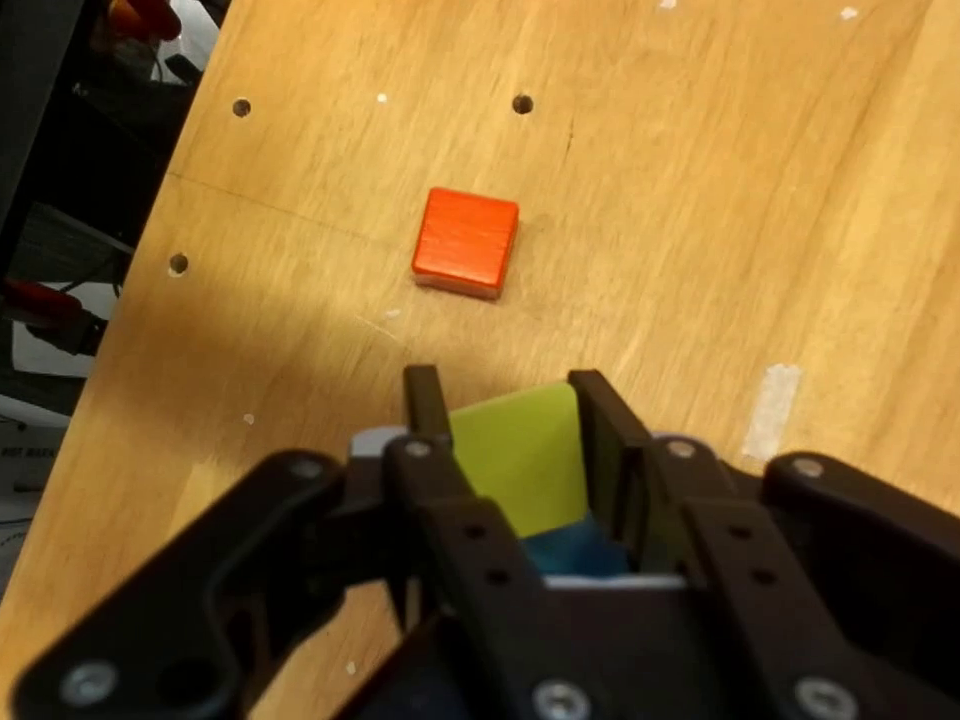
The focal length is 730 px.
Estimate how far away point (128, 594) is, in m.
0.090
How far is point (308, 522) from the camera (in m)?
0.109
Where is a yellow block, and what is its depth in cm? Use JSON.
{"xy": [524, 463], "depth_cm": 15.6}
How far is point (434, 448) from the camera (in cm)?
12.7
